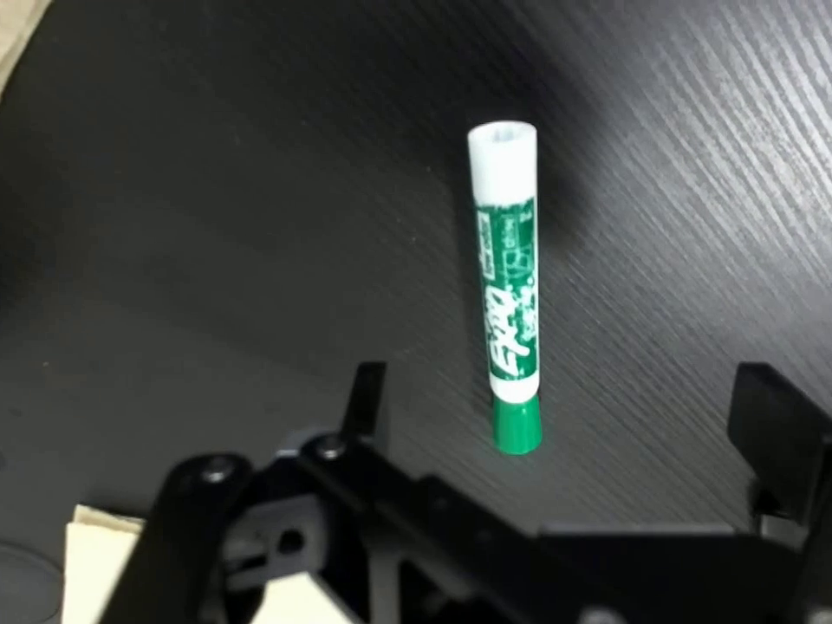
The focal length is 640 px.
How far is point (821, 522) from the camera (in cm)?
8.9
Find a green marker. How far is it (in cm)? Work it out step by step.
Position in the image: (509, 287)
Edges: (482, 288), (538, 287)
Apparent span = sqrt((538 - 482)**2 + (288 - 287)**2) = 56 px
Physical span ~ 1.7 cm
Distance from the camera = focal length * physical span / apparent span = 640 * 1.7 / 56 = 19.4 cm
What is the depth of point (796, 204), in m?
0.200
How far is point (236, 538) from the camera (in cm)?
9.9
